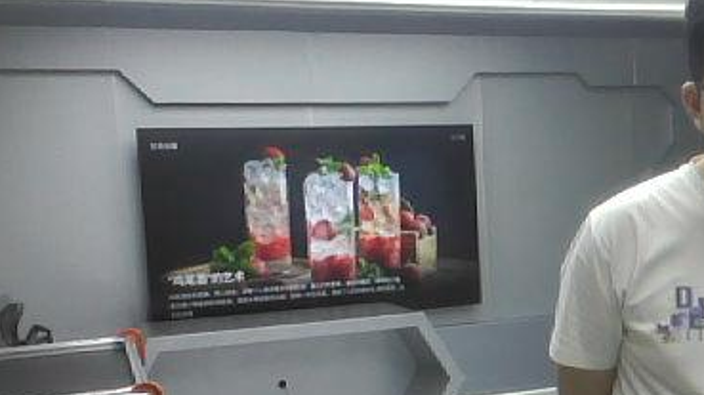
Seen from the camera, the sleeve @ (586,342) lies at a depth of 125 centimeters.
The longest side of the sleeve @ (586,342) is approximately 16 centimeters.
